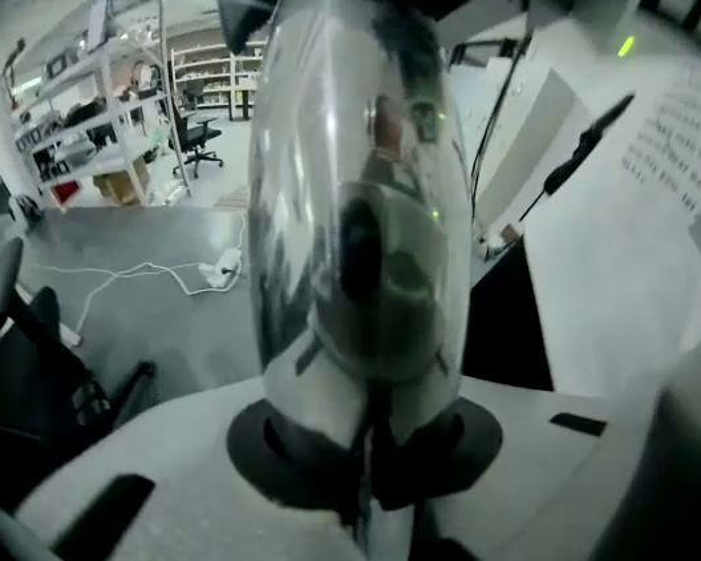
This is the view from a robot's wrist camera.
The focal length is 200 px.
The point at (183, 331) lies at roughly 72 centimeters from the camera.
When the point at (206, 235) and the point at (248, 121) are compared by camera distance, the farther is the point at (248, 121).
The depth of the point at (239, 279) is 93 centimeters.
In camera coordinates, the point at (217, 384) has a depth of 65 centimeters.
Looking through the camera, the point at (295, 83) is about 11 centimeters away.
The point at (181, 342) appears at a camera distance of 70 centimeters.
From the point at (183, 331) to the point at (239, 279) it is 35 centimeters.
